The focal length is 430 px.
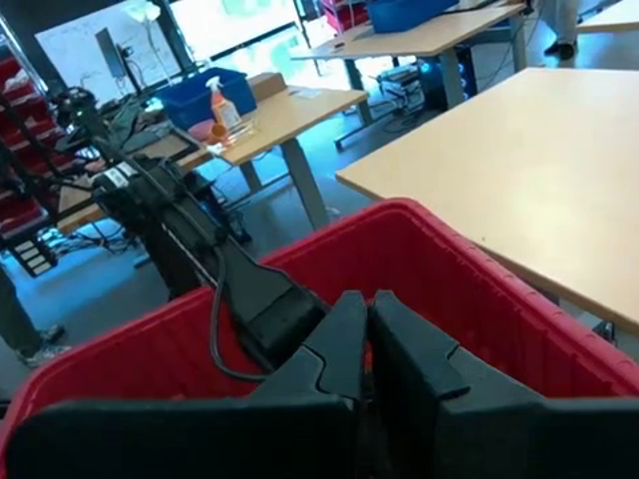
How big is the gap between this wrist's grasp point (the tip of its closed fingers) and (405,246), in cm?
45.9

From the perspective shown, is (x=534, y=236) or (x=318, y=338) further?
(x=534, y=236)

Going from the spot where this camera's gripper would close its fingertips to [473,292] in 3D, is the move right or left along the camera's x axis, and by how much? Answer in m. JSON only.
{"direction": "right", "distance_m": 0.146}

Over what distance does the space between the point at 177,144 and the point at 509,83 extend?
5.643 feet

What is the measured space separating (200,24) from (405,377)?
4633 millimetres

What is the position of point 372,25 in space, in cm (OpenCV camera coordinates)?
(39.5, -159.9, 320.0)

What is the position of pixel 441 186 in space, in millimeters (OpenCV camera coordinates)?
(264, -114, 928)

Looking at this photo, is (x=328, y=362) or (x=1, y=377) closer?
(x=328, y=362)

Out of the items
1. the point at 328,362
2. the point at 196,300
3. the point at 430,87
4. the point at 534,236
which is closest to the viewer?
the point at 328,362

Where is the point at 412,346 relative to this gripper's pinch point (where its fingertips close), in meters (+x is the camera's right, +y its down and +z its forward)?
(0.002, 0.001, -0.035)

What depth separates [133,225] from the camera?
0.469m

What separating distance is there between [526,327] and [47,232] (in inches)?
85.77

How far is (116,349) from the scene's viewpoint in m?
0.508

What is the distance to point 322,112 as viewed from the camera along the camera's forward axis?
2.020 meters

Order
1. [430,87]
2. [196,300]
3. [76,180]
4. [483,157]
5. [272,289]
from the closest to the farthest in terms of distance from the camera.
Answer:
[272,289] < [196,300] < [483,157] < [76,180] < [430,87]

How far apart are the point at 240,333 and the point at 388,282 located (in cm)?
25.3

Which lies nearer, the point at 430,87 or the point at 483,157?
the point at 483,157

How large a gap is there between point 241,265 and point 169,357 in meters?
0.198

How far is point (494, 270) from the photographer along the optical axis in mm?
416

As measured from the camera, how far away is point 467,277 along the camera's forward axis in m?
0.447

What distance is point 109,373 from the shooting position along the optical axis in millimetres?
515

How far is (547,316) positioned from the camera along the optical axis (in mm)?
357

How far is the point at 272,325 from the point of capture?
37.6cm

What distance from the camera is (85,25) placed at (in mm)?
3468

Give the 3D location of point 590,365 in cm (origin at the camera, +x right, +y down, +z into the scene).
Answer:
(20.3, 9.4, 31.7)

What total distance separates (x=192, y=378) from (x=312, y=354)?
518mm

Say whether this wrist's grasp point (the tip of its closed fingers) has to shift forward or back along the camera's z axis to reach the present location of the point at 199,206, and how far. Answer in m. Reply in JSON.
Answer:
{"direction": "forward", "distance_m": 0.318}
